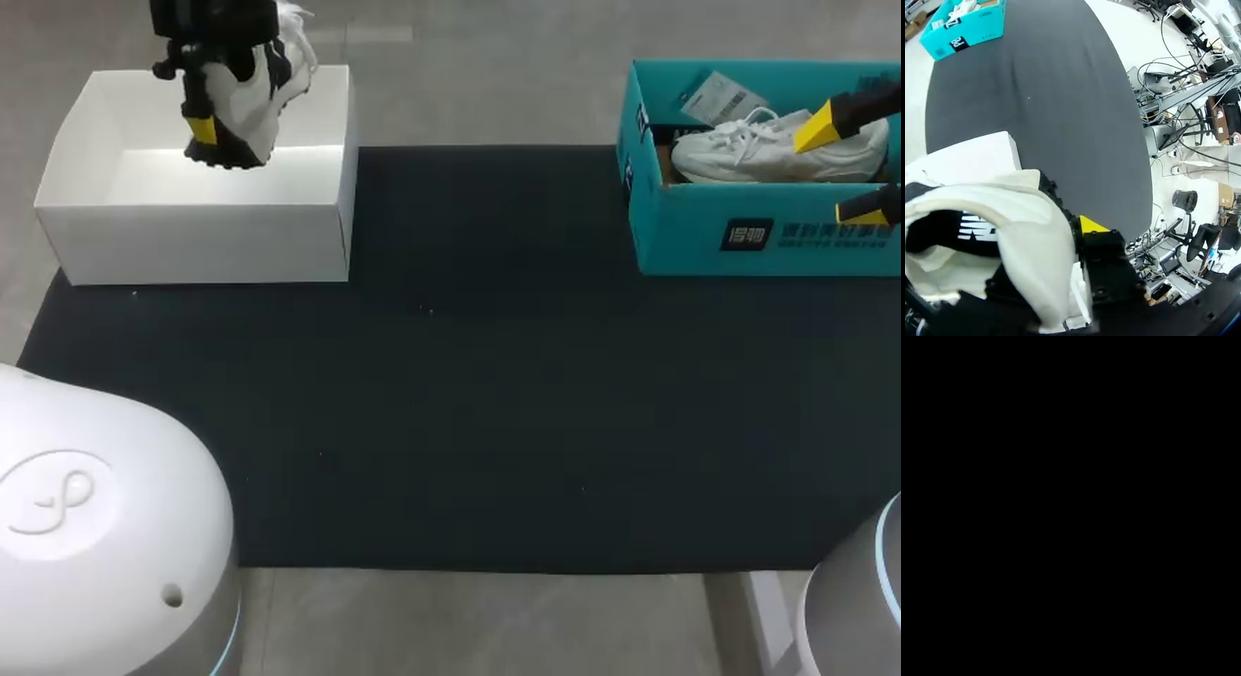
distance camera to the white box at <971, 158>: 203 mm
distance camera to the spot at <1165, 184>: 1480 mm
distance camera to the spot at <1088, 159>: 406 mm
